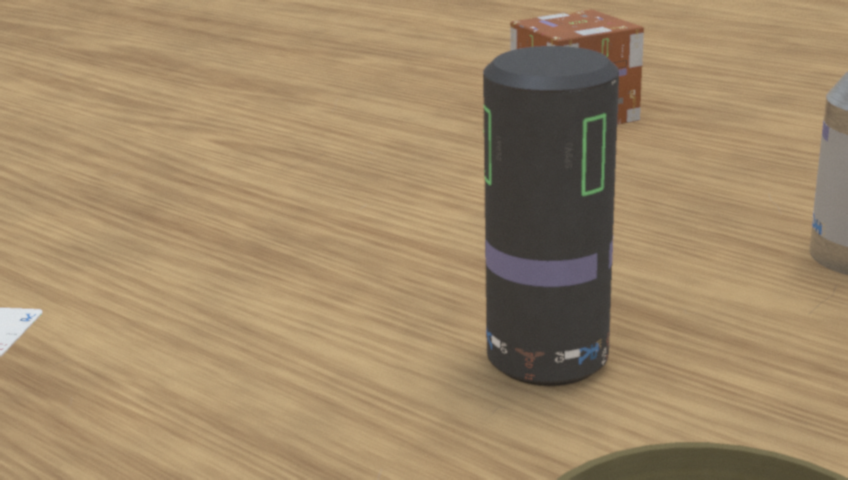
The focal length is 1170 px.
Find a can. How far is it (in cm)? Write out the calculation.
Position in the image: (549, 211)
Opposite edges: (551, 46), (551, 385)
Span in the image = 385 - 46 = 339 px
Actual span ≈ 13.9 cm
Distance = focal length · actual span / span in the image = 1170 · 13.9 / 339 = 48.0 cm
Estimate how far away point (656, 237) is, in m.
0.628
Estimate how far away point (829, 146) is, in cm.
56.9
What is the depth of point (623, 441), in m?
0.452
